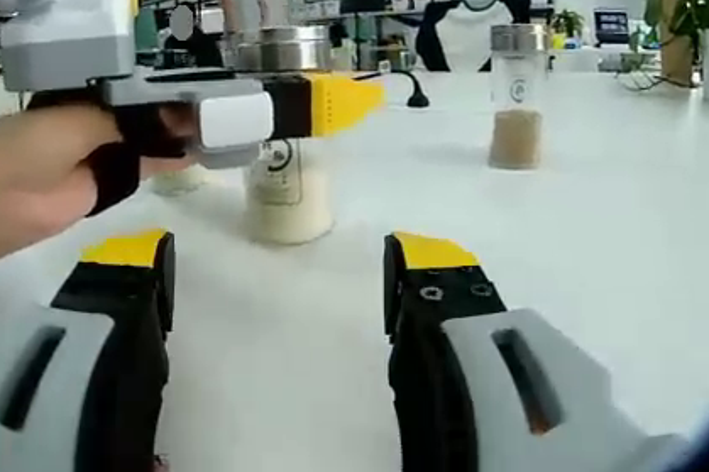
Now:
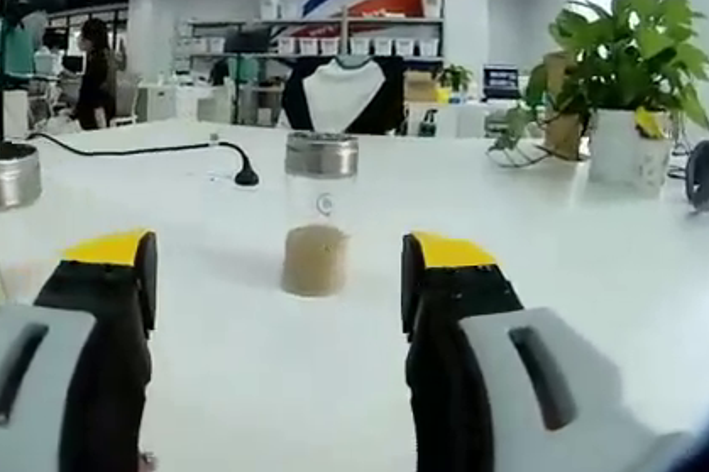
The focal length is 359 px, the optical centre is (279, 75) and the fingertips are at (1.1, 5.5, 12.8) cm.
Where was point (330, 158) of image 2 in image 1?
[525, 38]
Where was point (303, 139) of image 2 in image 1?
[496, 27]
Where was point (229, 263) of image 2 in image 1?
[438, 155]
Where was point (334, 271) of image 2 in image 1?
[536, 147]
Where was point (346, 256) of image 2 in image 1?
[542, 135]
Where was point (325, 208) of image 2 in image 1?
[518, 95]
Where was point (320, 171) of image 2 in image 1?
[517, 49]
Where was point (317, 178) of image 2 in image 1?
[513, 60]
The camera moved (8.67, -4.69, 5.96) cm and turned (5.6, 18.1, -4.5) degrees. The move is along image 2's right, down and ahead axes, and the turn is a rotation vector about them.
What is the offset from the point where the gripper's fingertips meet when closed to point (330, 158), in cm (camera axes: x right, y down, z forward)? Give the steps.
Match in image 1: (525, 38)
Lens distortion: too large to triangulate
Depth by eye ≈ 23.9 cm
Right of the camera ≈ 3.5 cm
Down from the camera ≈ 5.7 cm
From the fingertips = (right, down, depth) - fingertips = (3.5, 5.7, 23.9) - (1.1, 5.5, 12.8) = (2.4, 0.2, 11.1) cm
Between the fingers? no
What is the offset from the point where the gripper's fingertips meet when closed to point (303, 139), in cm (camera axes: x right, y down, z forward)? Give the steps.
Match in image 1: (496, 27)
Lens distortion: too large to triangulate
Depth by eye ≈ 25.0 cm
Right of the camera = (x - centre x) × depth / focal length = (303 - 279) × 25.0 / 359 = 1.7 cm
Down from the camera = (y - centre y) × depth / focal length = (139 - 75) × 25.0 / 359 = 4.5 cm
From the fingertips = (right, down, depth) - fingertips = (1.7, 4.5, 25.0) - (1.1, 5.5, 12.8) = (0.6, -1.0, 12.2) cm
Between the fingers? no
